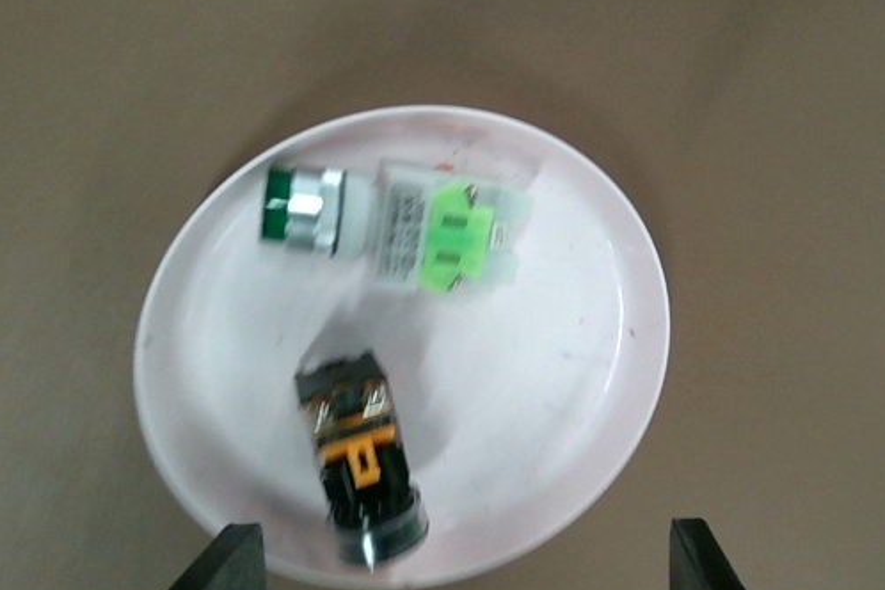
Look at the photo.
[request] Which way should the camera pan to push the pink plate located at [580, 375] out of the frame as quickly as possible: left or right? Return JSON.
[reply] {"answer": "left"}
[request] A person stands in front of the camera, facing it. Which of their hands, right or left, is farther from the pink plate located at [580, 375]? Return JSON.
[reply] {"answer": "right"}
